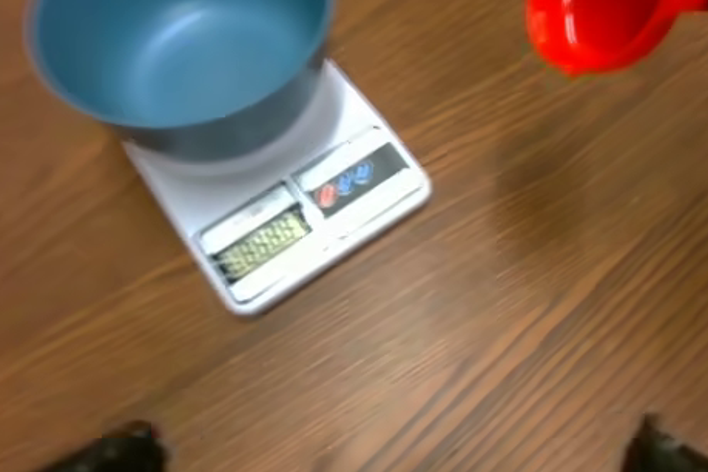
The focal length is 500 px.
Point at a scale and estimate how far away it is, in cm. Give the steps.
Location: (272, 210)
Edge pixels: (181, 235), (375, 109)
Apparent span = sqrt((375 - 181)^2 + (235 - 109)^2) = 231 px
Physical span: about 15.3 cm
Depth = focal length * physical span / apparent span = 500 * 15.3 / 231 = 33.1 cm
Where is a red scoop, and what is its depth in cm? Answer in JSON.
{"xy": [594, 31], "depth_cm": 22.1}
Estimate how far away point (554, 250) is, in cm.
33.4
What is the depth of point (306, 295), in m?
0.324
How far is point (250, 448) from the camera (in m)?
0.293
